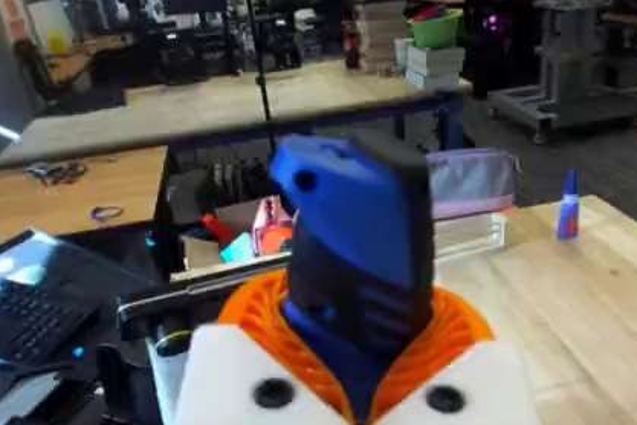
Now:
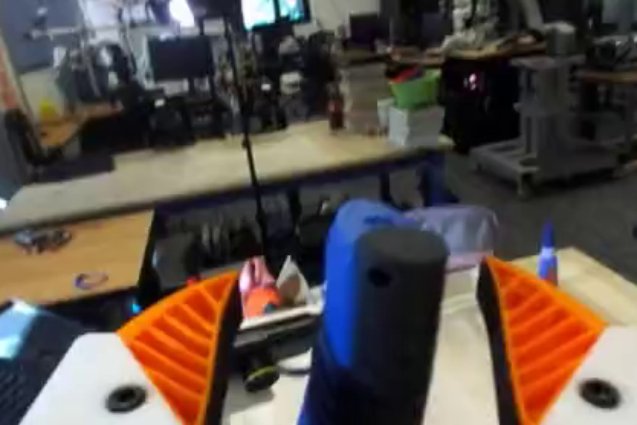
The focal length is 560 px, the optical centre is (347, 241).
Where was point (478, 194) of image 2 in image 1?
[495, 140]
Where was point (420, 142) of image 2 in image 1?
[438, 84]
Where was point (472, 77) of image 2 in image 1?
[492, 18]
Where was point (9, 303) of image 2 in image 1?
[29, 233]
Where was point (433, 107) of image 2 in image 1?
[452, 48]
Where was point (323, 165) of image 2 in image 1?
[337, 106]
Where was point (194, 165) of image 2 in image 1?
[207, 102]
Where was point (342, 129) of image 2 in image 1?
[358, 68]
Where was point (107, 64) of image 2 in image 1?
out of view
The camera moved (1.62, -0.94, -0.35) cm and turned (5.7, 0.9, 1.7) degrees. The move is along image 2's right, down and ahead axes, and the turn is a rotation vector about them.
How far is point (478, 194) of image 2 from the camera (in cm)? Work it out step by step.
In image 1: (495, 140)
Lens distortion: small
With the camera's turn undone = (495, 140) rotated by (-5.7, -0.9, -1.7) degrees = (482, 193)
Shift in x = 482 − 478 = 4 px, too small to triangulate
Depth ≈ 433.5 cm
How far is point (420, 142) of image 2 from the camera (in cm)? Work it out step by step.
In image 1: (438, 84)
Lens distortion: small
With the camera's turn undone = (438, 84) rotated by (-5.7, -0.9, -1.7) degrees = (423, 141)
Shift in x = 423 − 420 = 3 px, too small to triangulate
Depth ≈ 258.6 cm
